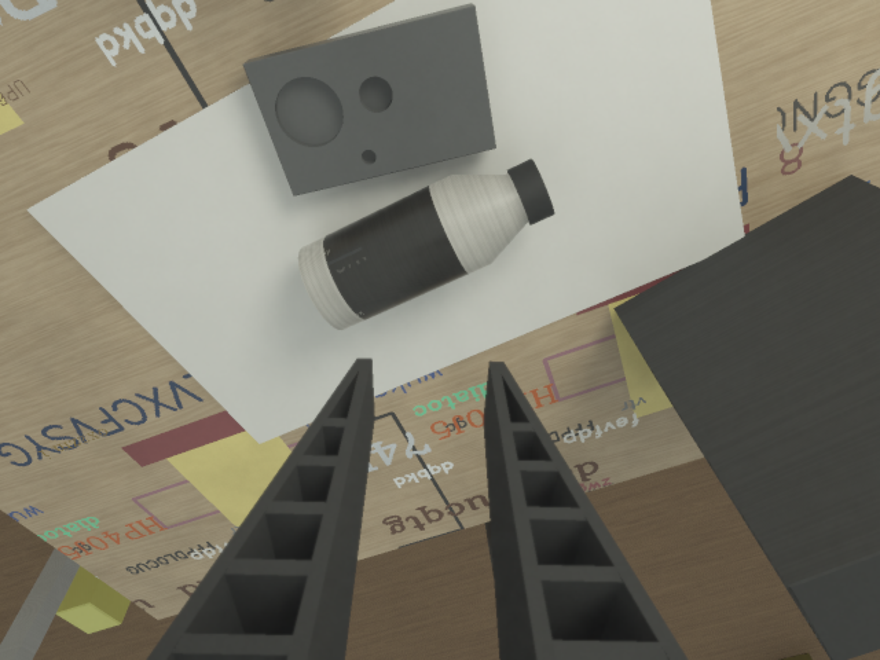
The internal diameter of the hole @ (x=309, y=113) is 0.03 metres.
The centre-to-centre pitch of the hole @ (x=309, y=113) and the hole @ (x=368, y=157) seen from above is 0.03 metres.
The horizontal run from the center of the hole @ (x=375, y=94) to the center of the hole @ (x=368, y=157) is 0.03 metres.
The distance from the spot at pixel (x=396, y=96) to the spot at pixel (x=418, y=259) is 0.08 metres.
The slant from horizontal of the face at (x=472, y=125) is 0°.
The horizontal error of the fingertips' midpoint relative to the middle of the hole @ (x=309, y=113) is 0.05 metres.
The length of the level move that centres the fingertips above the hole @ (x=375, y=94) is 0.03 metres.
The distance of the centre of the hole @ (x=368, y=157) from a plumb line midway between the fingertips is 0.02 metres.
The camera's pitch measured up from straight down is 35°.
